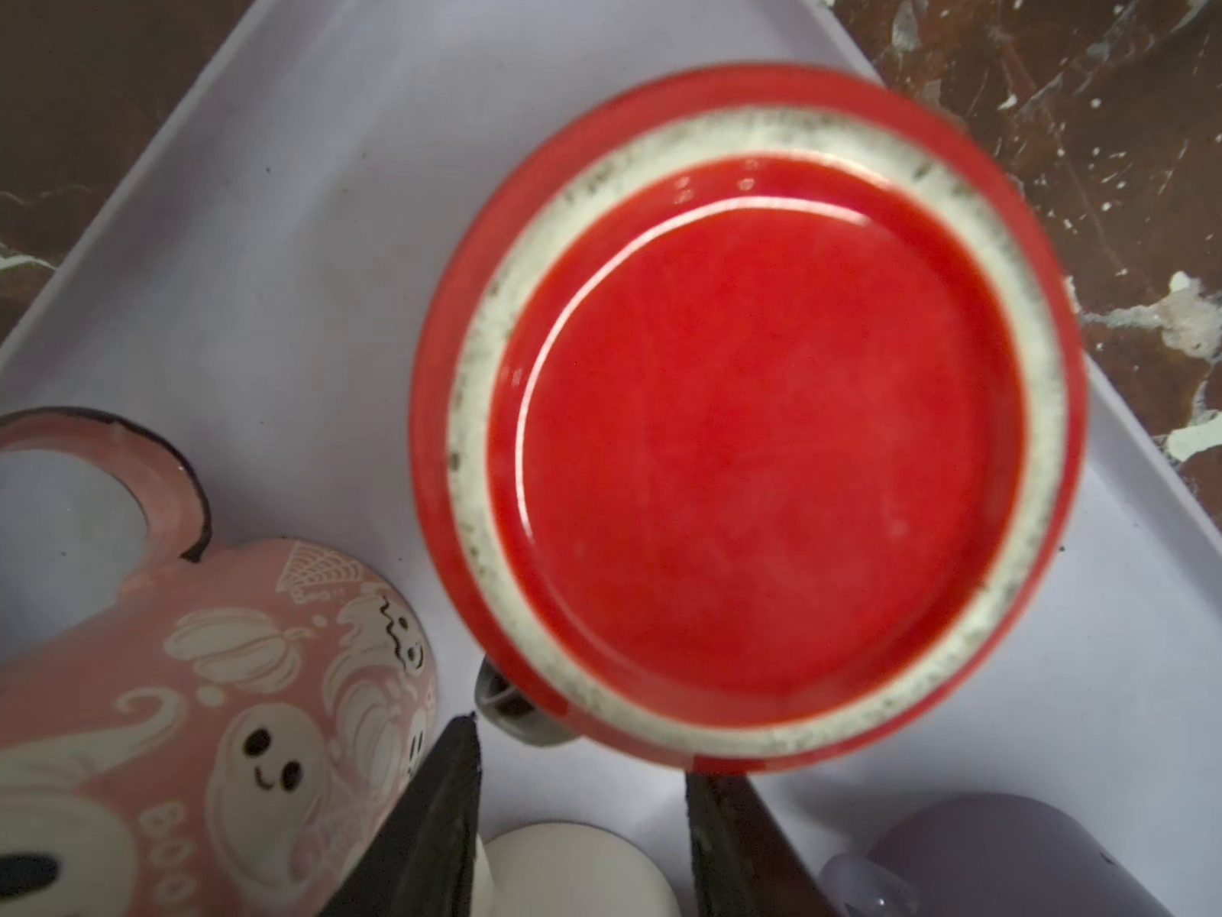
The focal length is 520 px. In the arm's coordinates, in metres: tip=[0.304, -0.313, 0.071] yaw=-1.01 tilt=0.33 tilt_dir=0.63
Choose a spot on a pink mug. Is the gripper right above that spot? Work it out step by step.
Pink mug: at (172, 769)
Spot straight below the gripper: (589, 610)
Offset right in the image ≈ -0.063 m
Offset up in the image ≈ 0.009 m, ignoring height (the point only appears below the landing spot because of the viewpoint)
Image right, in the arm's axes = (cos(yaw), sin(yaw)) = (cos(-1.01), sin(-1.01)) = (0.532, -0.847)
Image up, in the arm's axes = (-sin(yaw), cos(yaw)) = (0.847, 0.532)
Move = offset right * image right + offset up * image up = -0.063 * (0.532, -0.847) + 0.009 * (0.847, 0.532) = (-0.026, 0.058) m
Target = tip + move = (0.304, -0.313) + (-0.026, 0.058) = (0.278, -0.255) m
Distance to move = sqrt((-0.026)^2 + 0.058^2) = 0.064 m
Lined up (within 0.02 m)? 0.064 >= 0.02, so no
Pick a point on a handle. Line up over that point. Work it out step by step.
Handle: at (85, 434)
Spot straight below the gripper: (589, 610)
Offset right in the image ≈ -0.116 m
Offset up in the image ≈ 0.052 m
Image right, in the arm's axes = (cos(yaw), sin(yaw)) = (cos(-1.01), sin(-1.01)) = (0.532, -0.847)
Image up, in the arm's axes = (-sin(yaw), cos(yaw)) = (0.847, 0.532)
Move = offset right * image right + offset up * image up = -0.116 * (0.532, -0.847) + 0.052 * (0.847, 0.532) = (-0.018, 0.126) m
Target = tip + move = (0.304, -0.313) + (-0.018, 0.126) = (0.286, -0.187) m
Distance to move = sqrt((-0.018)^2 + 0.126^2) = 0.127 m
Lined up before the move (within 0.02 m)? 0.127 >= 0.02, so no
